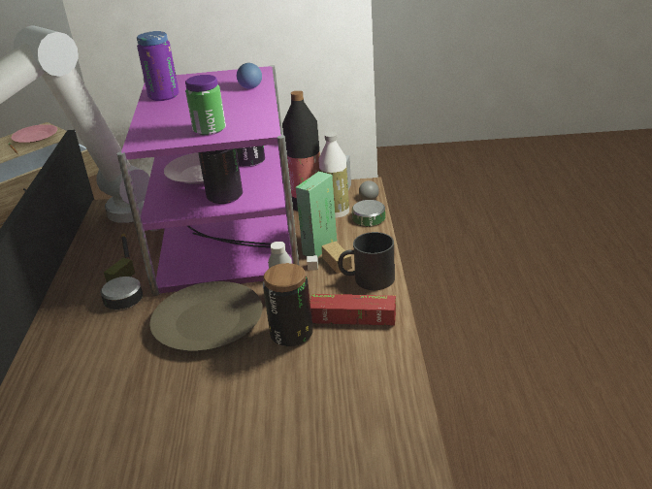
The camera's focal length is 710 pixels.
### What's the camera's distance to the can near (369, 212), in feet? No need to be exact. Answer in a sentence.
I'd say 6 feet.

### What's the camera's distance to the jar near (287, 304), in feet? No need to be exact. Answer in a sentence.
I'd say 4 feet.

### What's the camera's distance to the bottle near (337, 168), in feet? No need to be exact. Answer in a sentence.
I'd say 6 feet.

